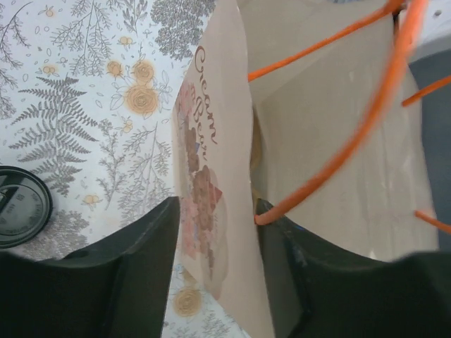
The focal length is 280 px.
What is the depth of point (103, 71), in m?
0.378
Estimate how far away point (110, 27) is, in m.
0.386
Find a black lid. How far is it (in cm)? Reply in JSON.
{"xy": [25, 197], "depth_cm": 32.4}
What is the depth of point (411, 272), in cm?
3.3
